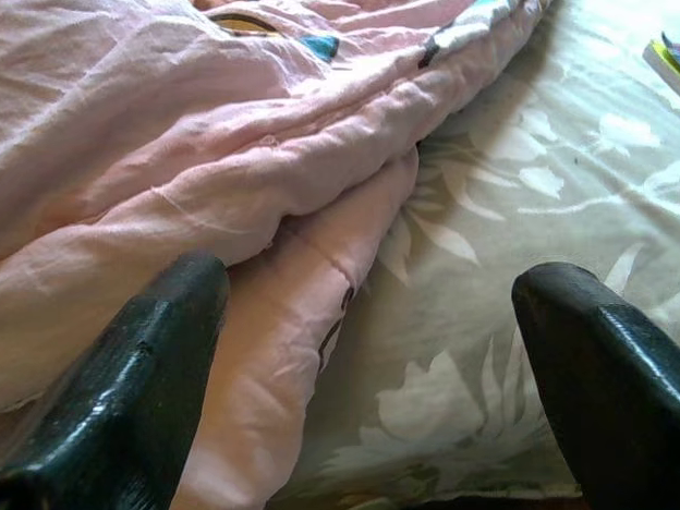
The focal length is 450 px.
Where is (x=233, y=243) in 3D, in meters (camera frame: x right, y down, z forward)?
(-0.036, -0.004, 0.150)

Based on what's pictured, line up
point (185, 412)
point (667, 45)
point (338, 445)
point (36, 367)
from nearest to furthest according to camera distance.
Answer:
point (185, 412) → point (36, 367) → point (338, 445) → point (667, 45)

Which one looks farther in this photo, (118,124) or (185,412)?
(118,124)

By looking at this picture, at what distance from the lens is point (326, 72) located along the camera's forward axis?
21.6cm

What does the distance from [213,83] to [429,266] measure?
12.4 centimetres

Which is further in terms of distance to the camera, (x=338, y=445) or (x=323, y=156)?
(x=338, y=445)

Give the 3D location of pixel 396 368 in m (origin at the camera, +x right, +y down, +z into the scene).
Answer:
(0.025, 0.050, 0.194)

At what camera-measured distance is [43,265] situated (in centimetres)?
12.6

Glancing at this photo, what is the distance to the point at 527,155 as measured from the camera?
26.1cm

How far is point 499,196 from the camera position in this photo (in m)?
0.239

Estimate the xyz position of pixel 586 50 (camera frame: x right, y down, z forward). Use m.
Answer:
(0.194, -0.161, 0.344)

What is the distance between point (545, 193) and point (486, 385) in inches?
4.48

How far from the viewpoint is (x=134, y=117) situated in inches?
5.70

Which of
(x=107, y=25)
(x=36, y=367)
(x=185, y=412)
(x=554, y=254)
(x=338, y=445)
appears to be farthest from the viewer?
(x=554, y=254)

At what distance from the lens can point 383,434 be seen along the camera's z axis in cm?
19.4

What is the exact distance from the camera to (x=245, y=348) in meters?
0.155

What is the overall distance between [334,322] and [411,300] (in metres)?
0.052

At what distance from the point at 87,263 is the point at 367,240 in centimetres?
10.4

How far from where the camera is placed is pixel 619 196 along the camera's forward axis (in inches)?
9.76

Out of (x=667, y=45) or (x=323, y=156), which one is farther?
(x=667, y=45)

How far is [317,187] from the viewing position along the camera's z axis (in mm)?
168

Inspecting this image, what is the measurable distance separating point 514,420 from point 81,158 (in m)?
0.205

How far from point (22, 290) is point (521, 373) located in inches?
7.65
